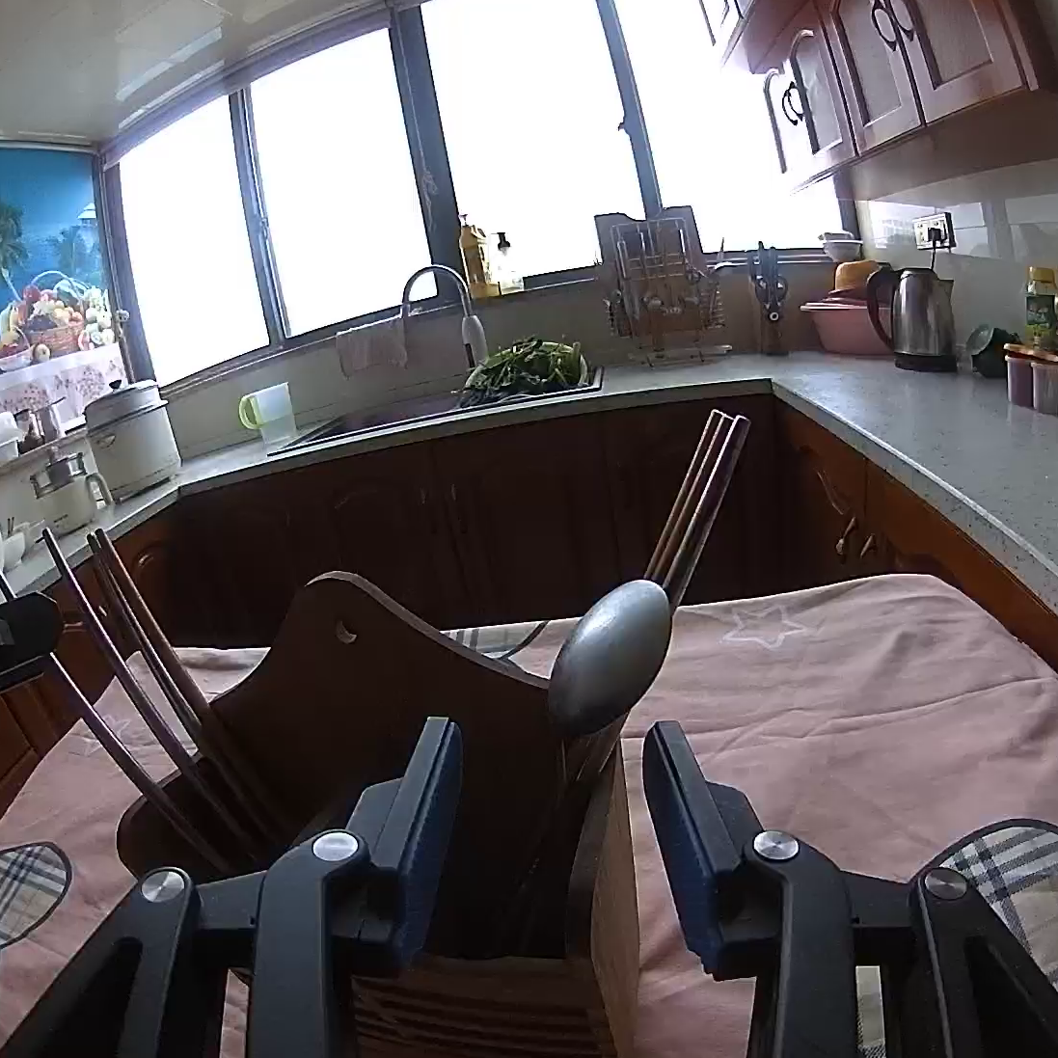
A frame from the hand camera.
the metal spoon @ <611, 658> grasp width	19 millimeters
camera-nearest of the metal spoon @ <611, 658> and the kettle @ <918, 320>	the metal spoon
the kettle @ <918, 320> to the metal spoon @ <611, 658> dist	1282 millimeters
